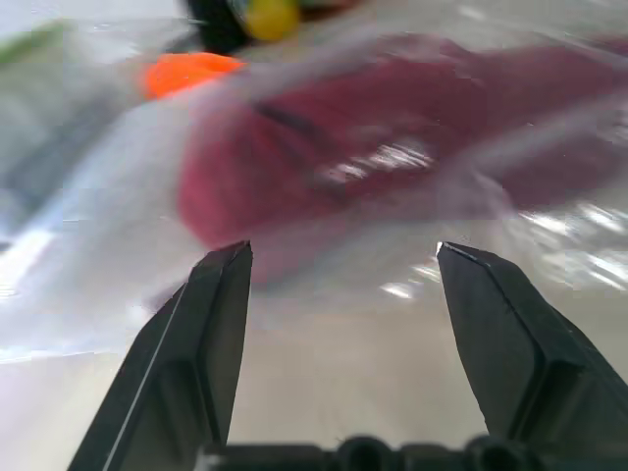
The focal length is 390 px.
**Question:** Let me know the depth of the spot at pixel 468,315.
(A) 2.2 centimetres
(B) 8.3 centimetres
(C) 4.3 centimetres
**Answer:** B

**Question:** For this image, determine the depth of the spot at pixel 216,421.
(A) 4.4 centimetres
(B) 2.9 centimetres
(C) 1.9 centimetres
(D) 6.7 centimetres
**Answer:** D

**Question:** Find the depth of the spot at pixel 496,410.
(A) 28.6 centimetres
(B) 14.2 centimetres
(C) 7.1 centimetres
**Answer:** C

